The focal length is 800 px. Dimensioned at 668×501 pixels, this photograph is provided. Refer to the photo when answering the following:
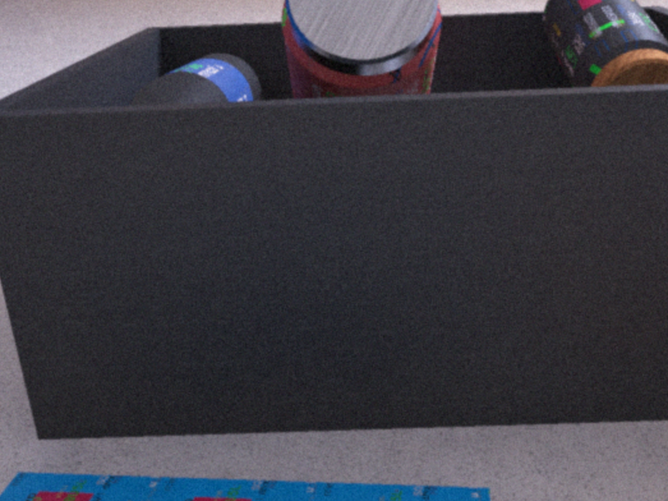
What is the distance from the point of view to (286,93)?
637 millimetres

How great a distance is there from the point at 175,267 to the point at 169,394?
0.071 metres

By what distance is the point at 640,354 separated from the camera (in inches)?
15.21

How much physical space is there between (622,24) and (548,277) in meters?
0.185

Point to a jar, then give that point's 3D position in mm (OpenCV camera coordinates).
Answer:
[360,21], at (14, -117, 407)

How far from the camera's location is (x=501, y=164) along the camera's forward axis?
353mm

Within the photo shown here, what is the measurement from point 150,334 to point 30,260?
66mm

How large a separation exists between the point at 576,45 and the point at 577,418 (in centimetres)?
22.7

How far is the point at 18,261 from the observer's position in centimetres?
38.6

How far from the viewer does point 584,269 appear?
14.58 inches

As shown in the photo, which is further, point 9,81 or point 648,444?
point 9,81

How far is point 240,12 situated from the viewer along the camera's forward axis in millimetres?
2290

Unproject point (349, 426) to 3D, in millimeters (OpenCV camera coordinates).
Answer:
(8, 90, 412)

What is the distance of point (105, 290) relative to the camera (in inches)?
15.32

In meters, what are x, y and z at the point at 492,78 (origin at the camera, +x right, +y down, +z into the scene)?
(0.125, -0.136, 0.622)

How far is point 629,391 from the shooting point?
15.55 inches
